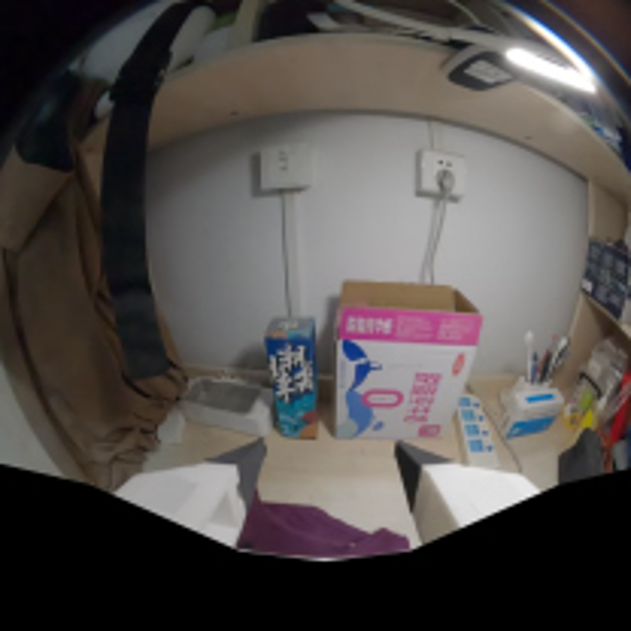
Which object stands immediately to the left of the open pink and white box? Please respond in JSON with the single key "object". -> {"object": "blue carton"}
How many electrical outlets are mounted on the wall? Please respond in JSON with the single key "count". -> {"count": 2}
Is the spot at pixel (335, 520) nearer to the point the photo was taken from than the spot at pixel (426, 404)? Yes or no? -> yes
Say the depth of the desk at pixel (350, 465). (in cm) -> That's 42 centimeters.
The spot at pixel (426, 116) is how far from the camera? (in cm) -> 37 centimeters or so.
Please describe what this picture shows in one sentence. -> The picture shows a wide-angle view of a light wooden desk beneath a shelf, holding a blue carton, an open pink and white box, a purple cloth and assorted small items, with a brown curtain on the left and gripper jaws in the foreground.
